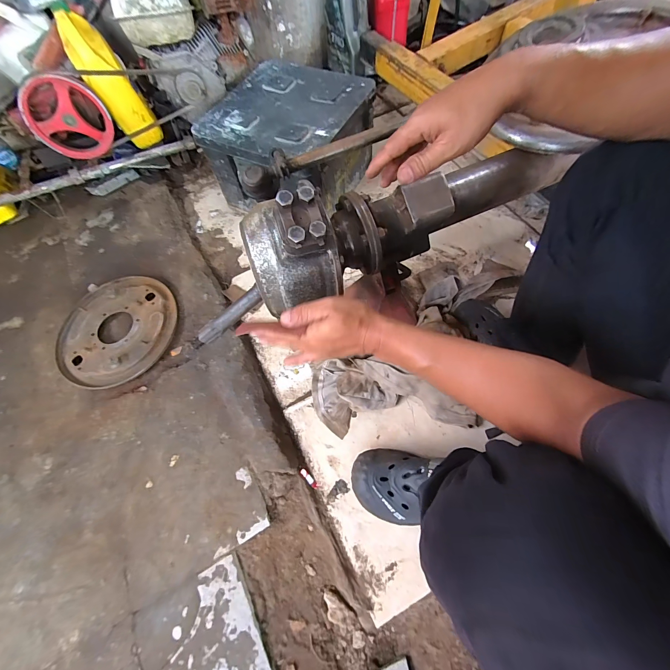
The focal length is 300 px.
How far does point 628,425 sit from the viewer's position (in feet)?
0.636

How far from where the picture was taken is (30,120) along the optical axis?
71.6 centimetres

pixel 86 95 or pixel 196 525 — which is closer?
pixel 196 525

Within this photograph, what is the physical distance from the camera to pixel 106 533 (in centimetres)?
55.3

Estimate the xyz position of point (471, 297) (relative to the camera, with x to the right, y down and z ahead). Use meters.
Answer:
(0.308, -0.085, 0.672)

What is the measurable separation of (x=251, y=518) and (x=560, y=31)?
0.886 m

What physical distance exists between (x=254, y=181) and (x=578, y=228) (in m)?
0.441

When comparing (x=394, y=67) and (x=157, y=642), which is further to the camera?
(x=394, y=67)

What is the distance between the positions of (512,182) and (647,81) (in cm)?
19.5

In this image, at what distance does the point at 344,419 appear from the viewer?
628mm

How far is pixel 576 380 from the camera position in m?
0.262

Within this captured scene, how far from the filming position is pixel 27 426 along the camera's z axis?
646mm

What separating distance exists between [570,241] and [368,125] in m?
0.653

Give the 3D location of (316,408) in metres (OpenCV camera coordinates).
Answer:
(-0.039, 0.157, 0.640)

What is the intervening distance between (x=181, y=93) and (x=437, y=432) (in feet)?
3.667

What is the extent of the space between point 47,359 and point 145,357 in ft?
0.825

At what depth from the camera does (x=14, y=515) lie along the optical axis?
56.9 centimetres

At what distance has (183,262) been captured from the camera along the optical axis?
820mm

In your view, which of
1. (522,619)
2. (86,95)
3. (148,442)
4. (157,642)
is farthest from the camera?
(86,95)

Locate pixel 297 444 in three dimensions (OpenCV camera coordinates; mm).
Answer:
(-78, 226, 617)

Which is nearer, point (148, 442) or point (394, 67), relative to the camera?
point (148, 442)

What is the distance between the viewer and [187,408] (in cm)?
64.6

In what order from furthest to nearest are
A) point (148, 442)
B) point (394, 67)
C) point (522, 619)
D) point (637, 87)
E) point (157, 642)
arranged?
point (394, 67)
point (148, 442)
point (157, 642)
point (637, 87)
point (522, 619)
